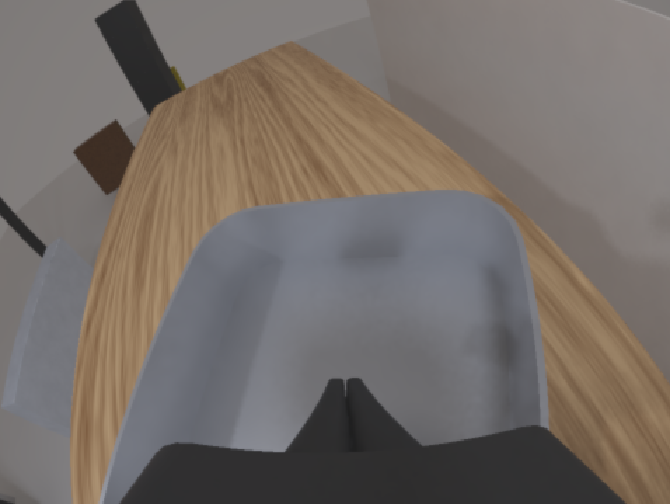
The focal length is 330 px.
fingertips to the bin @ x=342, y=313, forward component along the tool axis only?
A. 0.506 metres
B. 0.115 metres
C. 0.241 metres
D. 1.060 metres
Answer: B. 0.115 metres
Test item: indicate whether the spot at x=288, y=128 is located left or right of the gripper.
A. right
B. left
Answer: B. left
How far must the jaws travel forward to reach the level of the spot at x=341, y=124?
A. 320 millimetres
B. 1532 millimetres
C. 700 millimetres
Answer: A. 320 millimetres
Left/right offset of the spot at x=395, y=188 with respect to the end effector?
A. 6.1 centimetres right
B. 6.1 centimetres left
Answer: A. 6.1 centimetres right
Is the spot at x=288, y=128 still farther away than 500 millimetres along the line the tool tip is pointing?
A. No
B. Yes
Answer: A. No
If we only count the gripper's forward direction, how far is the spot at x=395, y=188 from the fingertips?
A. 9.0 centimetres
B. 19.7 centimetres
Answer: B. 19.7 centimetres
